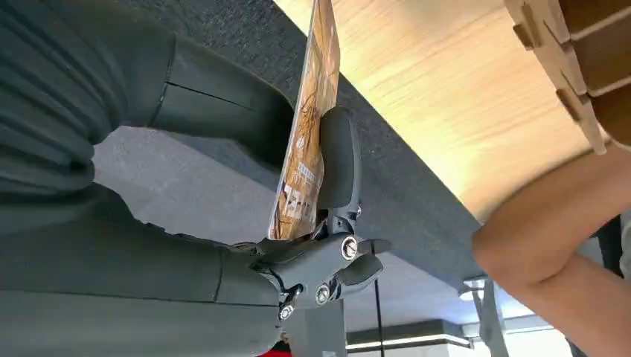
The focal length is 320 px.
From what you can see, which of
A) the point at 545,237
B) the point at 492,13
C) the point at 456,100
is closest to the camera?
the point at 492,13

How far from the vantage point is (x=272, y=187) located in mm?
1799

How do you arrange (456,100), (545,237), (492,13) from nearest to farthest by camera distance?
(492,13) < (456,100) < (545,237)

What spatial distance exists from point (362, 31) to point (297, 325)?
1.038 metres

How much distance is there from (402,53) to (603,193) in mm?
298

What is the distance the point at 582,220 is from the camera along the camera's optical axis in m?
0.375

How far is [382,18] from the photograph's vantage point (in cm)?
23.3

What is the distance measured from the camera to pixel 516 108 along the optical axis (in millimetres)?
307

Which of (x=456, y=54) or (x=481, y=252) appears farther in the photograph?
(x=481, y=252)

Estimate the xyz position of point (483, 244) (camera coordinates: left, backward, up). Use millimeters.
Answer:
(-238, -455, -91)

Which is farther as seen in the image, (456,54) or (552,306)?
(552,306)

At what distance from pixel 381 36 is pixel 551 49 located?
12.3 cm

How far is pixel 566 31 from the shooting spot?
0.411 ft

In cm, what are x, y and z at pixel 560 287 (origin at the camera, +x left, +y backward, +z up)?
(-31.3, -40.8, -13.7)

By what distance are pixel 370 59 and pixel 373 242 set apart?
2295 millimetres

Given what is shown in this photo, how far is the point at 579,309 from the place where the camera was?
0.396 m

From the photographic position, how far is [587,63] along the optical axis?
0.139 m

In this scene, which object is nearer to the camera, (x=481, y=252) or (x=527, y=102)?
(x=527, y=102)

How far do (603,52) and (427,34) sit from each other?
12.6 centimetres

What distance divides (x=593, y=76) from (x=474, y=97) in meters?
0.164

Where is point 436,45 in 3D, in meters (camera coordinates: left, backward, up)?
(-0.094, -0.251, 0.106)

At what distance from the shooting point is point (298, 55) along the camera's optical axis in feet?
3.704

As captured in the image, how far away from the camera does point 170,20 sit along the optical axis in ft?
3.342
